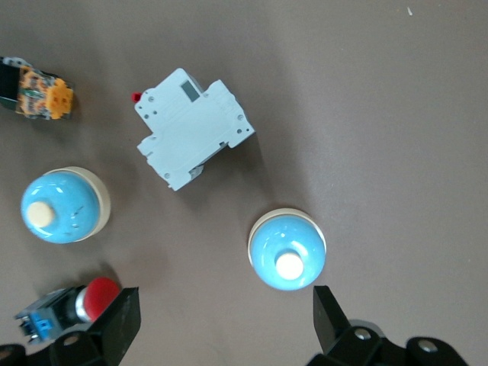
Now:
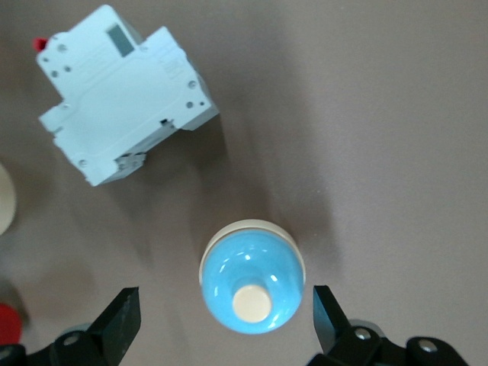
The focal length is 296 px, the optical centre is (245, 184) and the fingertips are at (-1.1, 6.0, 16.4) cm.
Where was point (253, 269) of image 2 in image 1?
[287, 243]
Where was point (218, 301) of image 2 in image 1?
[264, 267]
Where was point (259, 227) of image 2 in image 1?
[290, 213]
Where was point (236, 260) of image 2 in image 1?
[275, 237]
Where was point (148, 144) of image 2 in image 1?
[208, 158]
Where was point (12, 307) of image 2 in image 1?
[111, 280]
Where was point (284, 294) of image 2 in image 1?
[311, 259]
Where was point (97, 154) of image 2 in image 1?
[176, 168]
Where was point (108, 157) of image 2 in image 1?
[185, 170]
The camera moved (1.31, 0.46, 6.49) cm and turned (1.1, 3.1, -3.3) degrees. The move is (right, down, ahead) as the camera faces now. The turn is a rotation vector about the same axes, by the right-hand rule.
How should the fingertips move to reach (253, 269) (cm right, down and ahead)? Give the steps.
Same point in image 1: (287, 243)
Lens distortion: small
Without the rotation = (287, 243) rotated by (-1.1, -3.1, 3.3) degrees = (267, 250)
Shift in y = 250 - 269 = -19 px
Pixels from centre = 250 - 184 = 66 px
Depth = (focal length * move down - pixels from centre * move ahead) / shift = (296 * 0.46 - 66 * 6.49) / (-19) = (136.16 - 428.34) / (-19) = -292.18 / (-19) = 15.4 cm
Right of the camera = (x - centre x) * depth / focal length = (253 - 245) * 15.4 / 296 = 0.4 cm
Down from the camera = (y - centre y) * depth / focal length = (269 - 184) * 15.4 / 296 = 4.4 cm
Offset = (right, down, depth) - fingertips = (0.4, 4.4, 15.4) - (-1.1, 6.0, 16.4) = (1.5, -1.6, -1.0) cm
Would closing now pinch that exact spot? maybe
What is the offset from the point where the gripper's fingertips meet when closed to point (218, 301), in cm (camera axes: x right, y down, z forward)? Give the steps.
Same point in image 1: (264, 267)
Lens distortion: small
Without the rotation = (264, 267) rotated by (-1.1, -3.1, 3.3) degrees = (243, 274)
Shift in y = 274 - 301 = -27 px
Pixels from centre = 274 - 184 = 90 px
Depth = (focal length * move down - pixels from centre * move ahead) / shift = (296 * 0.46 - 90 * 6.49) / (-27) = (136.16 - 584.1) / (-27) = -447.94 / (-27) = 16.6 cm
Right of the camera = (x - centre x) * depth / focal length = (218 - 245) * 16.6 / 296 = -1.5 cm
Down from the camera = (y - centre y) * depth / focal length = (301 - 184) * 16.6 / 296 = 6.6 cm
Offset = (right, down, depth) - fingertips = (-1.5, 6.6, 16.6) - (-1.1, 6.0, 16.4) = (-0.4, 0.6, 0.2) cm
Would closing now pinch that exact spot? yes
